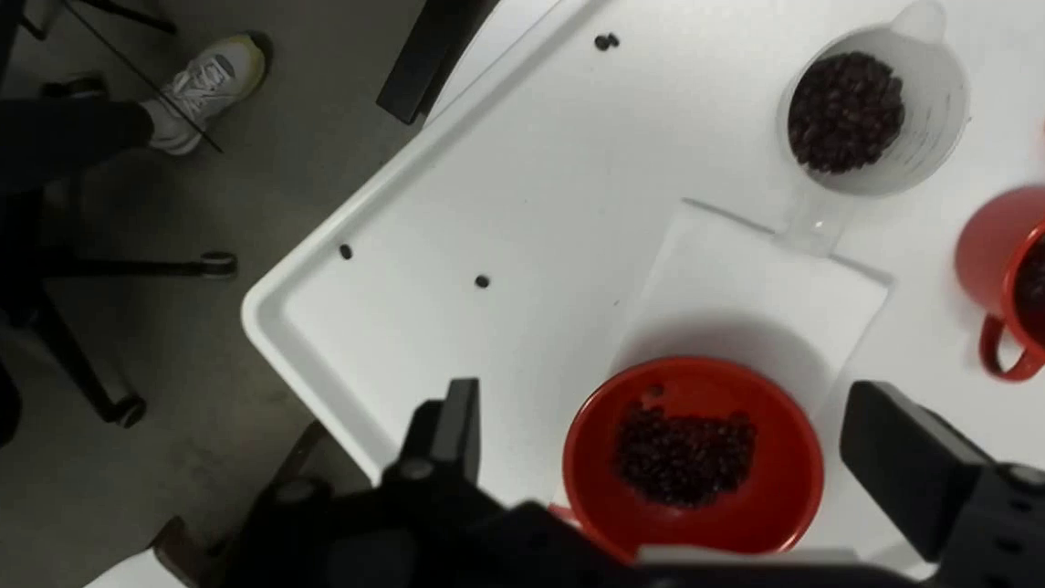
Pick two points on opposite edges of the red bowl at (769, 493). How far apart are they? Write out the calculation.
Actual size: about 16.6 cm
Opposite edges: (562, 460), (821, 451)
Size in the image = sqrt((821 - 562)^2 + (460 - 451)^2) = 259 px
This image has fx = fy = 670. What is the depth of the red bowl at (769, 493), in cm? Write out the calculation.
Depth = focal length * actual size / size in the image = 670 * 16.6 / 259 = 42.9 cm
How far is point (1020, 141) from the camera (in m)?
0.40
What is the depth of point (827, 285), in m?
0.44
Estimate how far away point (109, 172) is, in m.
1.36
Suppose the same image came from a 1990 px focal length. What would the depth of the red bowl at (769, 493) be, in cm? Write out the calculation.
Depth = focal length * actual size / size in the image = 1990 * 16.6 / 259 = 127.5 cm
